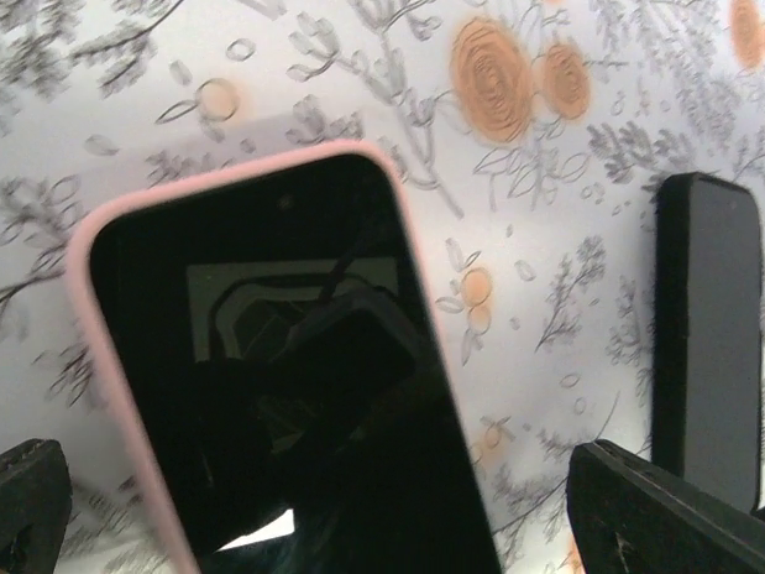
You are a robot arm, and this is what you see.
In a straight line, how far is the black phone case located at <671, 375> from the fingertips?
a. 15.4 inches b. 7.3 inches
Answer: b.
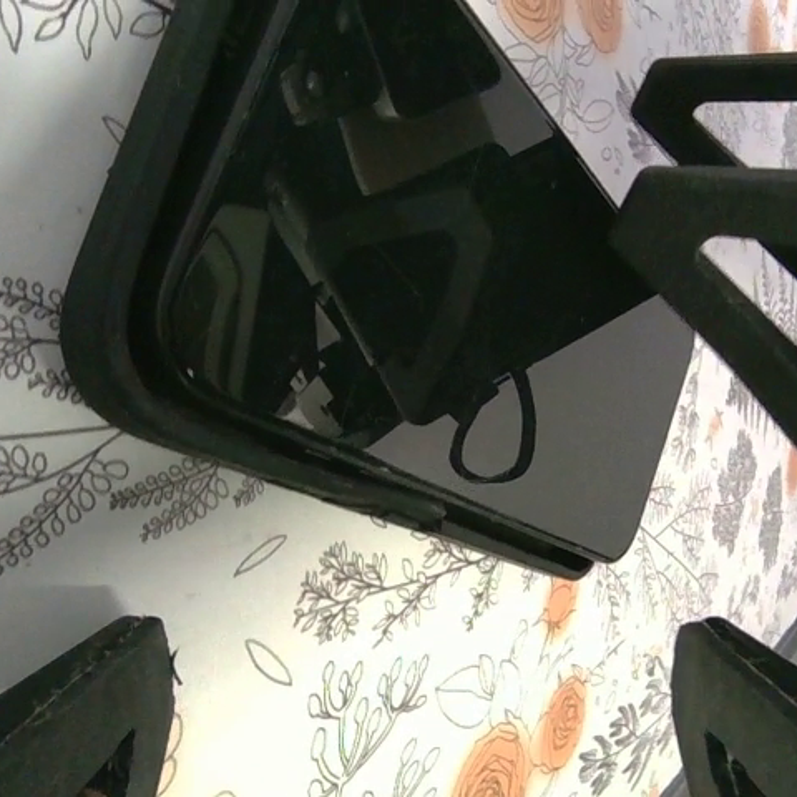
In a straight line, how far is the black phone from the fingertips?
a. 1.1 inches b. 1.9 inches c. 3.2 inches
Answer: b.
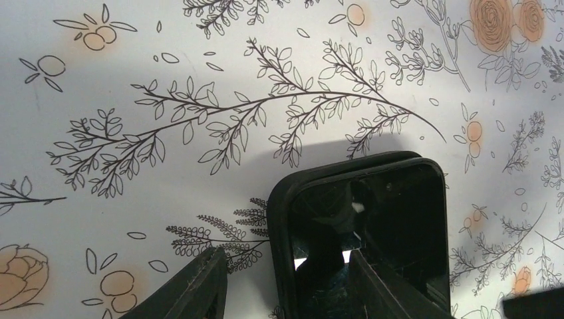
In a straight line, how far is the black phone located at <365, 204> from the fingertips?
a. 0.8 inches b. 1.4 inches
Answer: b.
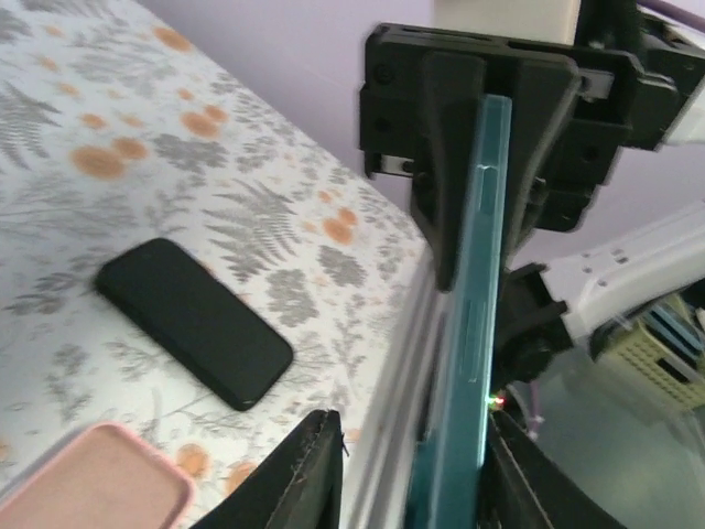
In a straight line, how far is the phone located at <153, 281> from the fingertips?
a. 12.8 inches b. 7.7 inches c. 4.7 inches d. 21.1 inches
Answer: a.
